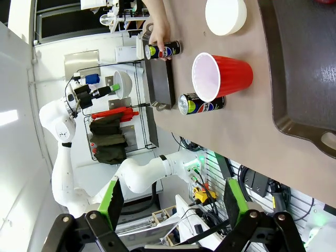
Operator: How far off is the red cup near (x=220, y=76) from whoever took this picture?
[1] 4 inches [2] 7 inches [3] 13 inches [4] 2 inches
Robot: [3]
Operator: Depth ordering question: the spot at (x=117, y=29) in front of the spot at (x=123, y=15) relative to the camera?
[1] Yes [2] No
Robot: [2]
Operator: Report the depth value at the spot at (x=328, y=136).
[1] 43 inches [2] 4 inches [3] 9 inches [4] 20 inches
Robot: [3]
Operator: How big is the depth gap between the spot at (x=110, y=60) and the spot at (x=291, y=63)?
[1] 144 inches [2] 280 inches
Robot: [1]
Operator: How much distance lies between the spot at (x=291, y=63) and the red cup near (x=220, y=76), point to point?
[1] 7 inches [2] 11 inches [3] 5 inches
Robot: [3]
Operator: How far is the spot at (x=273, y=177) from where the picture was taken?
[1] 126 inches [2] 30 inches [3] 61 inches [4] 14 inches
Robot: [4]
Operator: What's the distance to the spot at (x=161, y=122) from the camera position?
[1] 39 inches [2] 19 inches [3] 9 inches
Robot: [1]
